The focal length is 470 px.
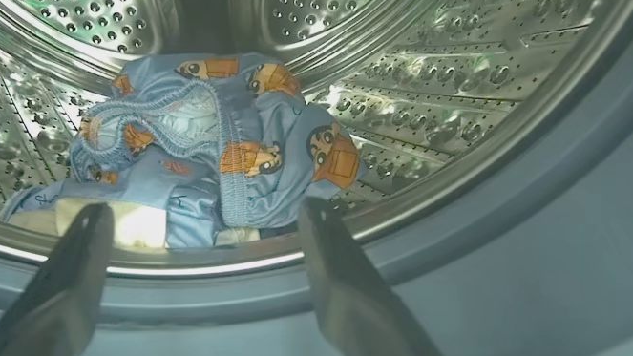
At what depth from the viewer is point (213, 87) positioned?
0.28 meters

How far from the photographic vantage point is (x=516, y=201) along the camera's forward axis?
16.6 cm

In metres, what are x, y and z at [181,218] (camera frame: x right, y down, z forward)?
(-0.074, 0.023, 0.251)

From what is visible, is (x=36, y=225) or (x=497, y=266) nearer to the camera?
(x=497, y=266)

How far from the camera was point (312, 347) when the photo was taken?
0.647ft

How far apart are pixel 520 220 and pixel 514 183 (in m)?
0.01

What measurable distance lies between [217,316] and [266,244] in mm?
47

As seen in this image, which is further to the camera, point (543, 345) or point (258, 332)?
point (258, 332)

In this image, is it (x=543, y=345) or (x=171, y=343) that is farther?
(x=171, y=343)

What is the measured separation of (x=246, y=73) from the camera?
0.986 feet

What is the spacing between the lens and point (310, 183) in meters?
0.28

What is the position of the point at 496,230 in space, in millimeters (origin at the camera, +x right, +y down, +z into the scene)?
(58, 17, 171)

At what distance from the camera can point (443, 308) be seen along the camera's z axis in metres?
0.18

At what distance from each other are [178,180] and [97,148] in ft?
0.17

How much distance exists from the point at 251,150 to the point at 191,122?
0.134 feet

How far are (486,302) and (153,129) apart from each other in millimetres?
194

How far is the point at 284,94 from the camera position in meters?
0.30

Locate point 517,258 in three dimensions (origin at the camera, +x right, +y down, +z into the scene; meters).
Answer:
(0.061, 0.024, 0.162)

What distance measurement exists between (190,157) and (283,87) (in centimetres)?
7.8

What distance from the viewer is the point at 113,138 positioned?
0.864 feet

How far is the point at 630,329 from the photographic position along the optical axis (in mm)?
130
